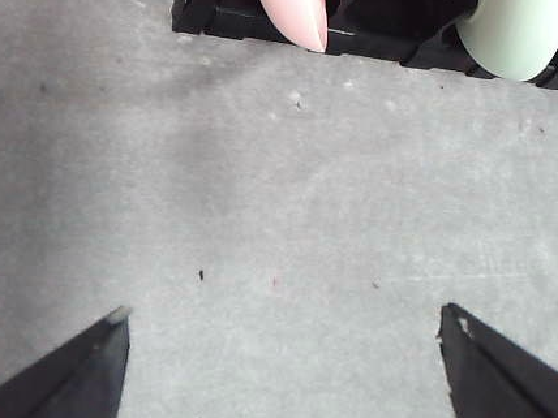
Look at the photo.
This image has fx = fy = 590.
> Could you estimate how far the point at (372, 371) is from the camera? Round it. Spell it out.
fourteen inches
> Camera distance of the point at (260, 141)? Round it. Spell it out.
fourteen inches
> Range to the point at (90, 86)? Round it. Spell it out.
twelve inches
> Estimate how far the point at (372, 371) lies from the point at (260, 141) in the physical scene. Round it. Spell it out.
six inches
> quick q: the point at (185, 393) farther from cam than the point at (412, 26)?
nope
